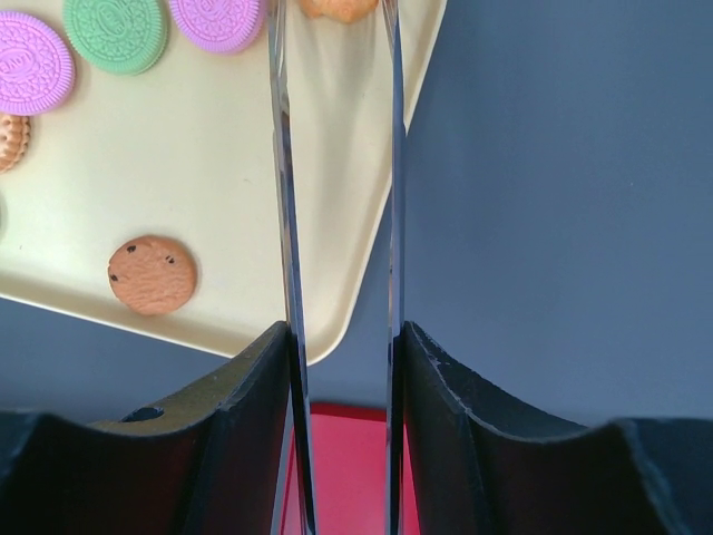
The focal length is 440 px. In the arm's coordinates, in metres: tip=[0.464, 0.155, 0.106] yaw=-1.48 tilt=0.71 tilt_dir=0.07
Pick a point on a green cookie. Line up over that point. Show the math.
Green cookie: at (119, 36)
Where the gripper would land: (345, 285)
Offset right in the picture: about -0.102 m
Offset up in the picture: about 0.117 m
Picture right, in the arm's axes = (cos(yaw), sin(yaw)) = (cos(-1.48), sin(-1.48)) = (0.091, -0.996)
Picture up, in the arm's axes = (-sin(yaw), cos(yaw)) = (0.996, 0.091)
Move = offset right * picture right + offset up * picture up = -0.102 * (0.091, -0.996) + 0.117 * (0.996, 0.091) = (0.107, 0.112) m
Goal = tip + move = (0.464, 0.155) + (0.107, 0.112) = (0.571, 0.267) m
Length of the move = sqrt(0.107^2 + 0.112^2) = 0.155 m
Lined up already (within 0.02 m)? 0.155 >= 0.02, so no
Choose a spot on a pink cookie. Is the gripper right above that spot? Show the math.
Pink cookie: at (221, 27)
Where the gripper would land: (345, 285)
Offset right in the picture: about -0.055 m
Offset up in the picture: about 0.120 m
Picture right, in the arm's axes = (cos(yaw), sin(yaw)) = (cos(-1.48), sin(-1.48)) = (0.091, -0.996)
Picture up, in the arm's axes = (-sin(yaw), cos(yaw)) = (0.996, 0.091)
Move = offset right * picture right + offset up * picture up = -0.055 * (0.091, -0.996) + 0.120 * (0.996, 0.091) = (0.115, 0.066) m
Goal = tip + move = (0.464, 0.155) + (0.115, 0.066) = (0.579, 0.221) m
Length of the move = sqrt(0.115^2 + 0.066^2) = 0.133 m
Lined up (within 0.02 m)? 0.133 >= 0.02, so no
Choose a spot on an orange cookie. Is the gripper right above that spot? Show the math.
Orange cookie: at (13, 125)
Where the gripper would land: (345, 285)
Offset right in the picture: about -0.154 m
Offset up in the picture: about 0.077 m
Picture right, in the arm's axes = (cos(yaw), sin(yaw)) = (cos(-1.48), sin(-1.48)) = (0.091, -0.996)
Picture up, in the arm's axes = (-sin(yaw), cos(yaw)) = (0.996, 0.091)
Move = offset right * picture right + offset up * picture up = -0.154 * (0.091, -0.996) + 0.077 * (0.996, 0.091) = (0.063, 0.160) m
Goal = tip + move = (0.464, 0.155) + (0.063, 0.160) = (0.527, 0.315) m
Length of the move = sqrt(0.063^2 + 0.160^2) = 0.172 m
Lined up (within 0.02 m)? 0.172 >= 0.02, so no
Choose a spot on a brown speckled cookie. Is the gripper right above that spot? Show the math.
Brown speckled cookie: at (152, 268)
Where the gripper would land: (345, 285)
Offset right in the picture: about -0.099 m
Offset up in the picture: about 0.010 m
Picture right, in the arm's axes = (cos(yaw), sin(yaw)) = (cos(-1.48), sin(-1.48)) = (0.091, -0.996)
Picture up, in the arm's axes = (-sin(yaw), cos(yaw)) = (0.996, 0.091)
Move = offset right * picture right + offset up * picture up = -0.099 * (0.091, -0.996) + 0.010 * (0.996, 0.091) = (0.001, 0.100) m
Goal = tip + move = (0.464, 0.155) + (0.001, 0.100) = (0.465, 0.255) m
Length of the move = sqrt(0.001^2 + 0.100^2) = 0.100 m
Lined up (within 0.02 m)? 0.100 >= 0.02, so no
